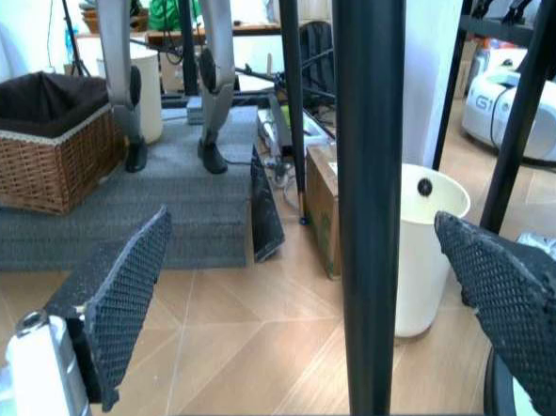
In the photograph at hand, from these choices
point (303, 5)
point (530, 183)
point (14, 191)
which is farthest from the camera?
point (303, 5)

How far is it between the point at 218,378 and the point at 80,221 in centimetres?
56.0

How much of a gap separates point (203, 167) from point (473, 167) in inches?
48.16

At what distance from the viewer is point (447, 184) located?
72.5 centimetres

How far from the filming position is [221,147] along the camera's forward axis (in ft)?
4.184

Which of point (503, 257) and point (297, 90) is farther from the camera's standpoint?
point (297, 90)

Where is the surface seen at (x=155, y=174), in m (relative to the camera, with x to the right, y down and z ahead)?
(-0.449, -0.094, 1.099)

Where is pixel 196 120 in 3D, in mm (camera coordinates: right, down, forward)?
(-408, -326, 1499)

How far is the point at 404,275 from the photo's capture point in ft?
2.110

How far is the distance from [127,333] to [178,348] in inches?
26.56

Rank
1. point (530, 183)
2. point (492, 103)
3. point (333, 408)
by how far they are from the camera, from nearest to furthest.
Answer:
point (333, 408) → point (530, 183) → point (492, 103)

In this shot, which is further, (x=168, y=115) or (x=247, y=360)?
(x=168, y=115)

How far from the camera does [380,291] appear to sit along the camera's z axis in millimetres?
260

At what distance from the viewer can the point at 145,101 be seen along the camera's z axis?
1.234 metres

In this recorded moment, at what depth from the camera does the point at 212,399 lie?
61.1 centimetres

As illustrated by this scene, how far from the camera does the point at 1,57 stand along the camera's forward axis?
2106mm

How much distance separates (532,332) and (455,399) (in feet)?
2.159

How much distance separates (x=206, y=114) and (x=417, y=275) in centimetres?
73.3

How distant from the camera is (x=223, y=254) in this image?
2.932 feet

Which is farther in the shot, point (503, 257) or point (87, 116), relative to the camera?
point (87, 116)

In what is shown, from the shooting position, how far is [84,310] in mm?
70

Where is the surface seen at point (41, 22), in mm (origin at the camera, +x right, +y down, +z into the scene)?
(-1769, -1046, 2210)

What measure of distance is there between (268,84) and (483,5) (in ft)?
4.628
